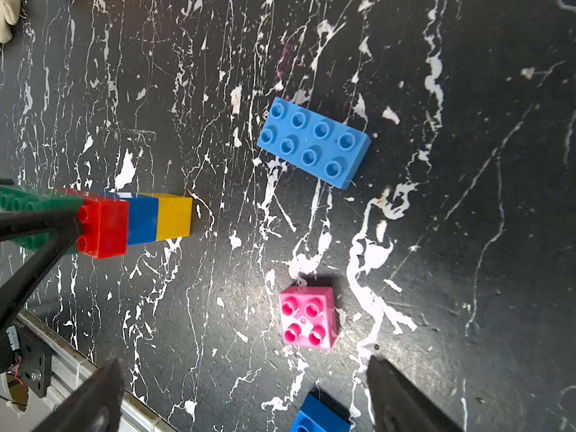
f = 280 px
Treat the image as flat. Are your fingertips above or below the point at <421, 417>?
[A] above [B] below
A
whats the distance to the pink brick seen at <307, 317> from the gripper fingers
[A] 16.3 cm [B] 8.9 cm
B
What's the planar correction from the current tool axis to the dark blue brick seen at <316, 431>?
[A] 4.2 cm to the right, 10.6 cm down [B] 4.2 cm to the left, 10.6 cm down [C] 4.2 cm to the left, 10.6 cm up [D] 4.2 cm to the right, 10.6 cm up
A
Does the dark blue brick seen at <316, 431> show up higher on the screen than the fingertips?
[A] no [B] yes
A
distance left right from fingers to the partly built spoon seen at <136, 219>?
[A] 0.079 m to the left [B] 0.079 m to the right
A
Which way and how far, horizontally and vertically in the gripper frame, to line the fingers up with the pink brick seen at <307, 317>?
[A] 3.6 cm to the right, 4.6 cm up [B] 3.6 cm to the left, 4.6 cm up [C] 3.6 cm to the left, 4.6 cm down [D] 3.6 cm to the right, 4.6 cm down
D
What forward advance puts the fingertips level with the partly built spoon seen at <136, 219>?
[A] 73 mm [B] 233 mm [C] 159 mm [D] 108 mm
D
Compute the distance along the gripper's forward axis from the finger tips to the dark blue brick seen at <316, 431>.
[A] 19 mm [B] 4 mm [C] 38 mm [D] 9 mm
C
